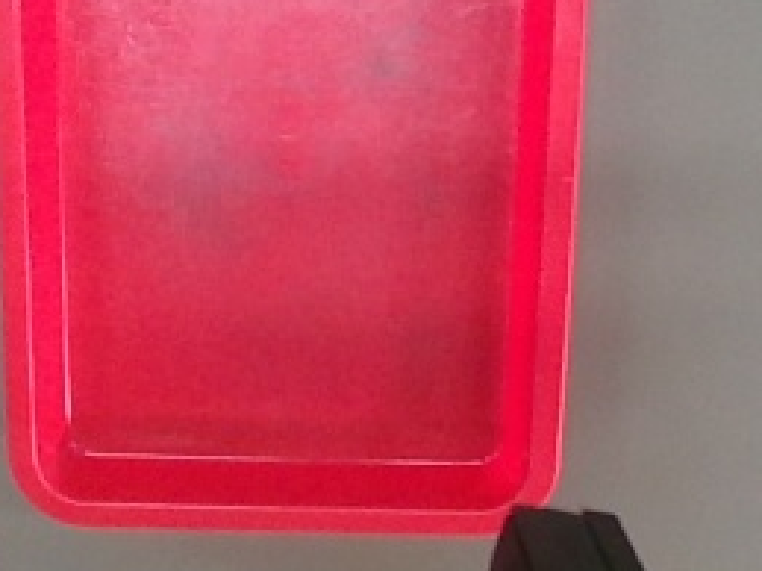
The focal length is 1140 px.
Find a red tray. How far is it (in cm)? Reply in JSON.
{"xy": [292, 39], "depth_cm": 53.6}
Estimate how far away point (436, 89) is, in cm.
53.9
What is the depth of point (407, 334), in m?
0.561
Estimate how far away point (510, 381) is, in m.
0.561
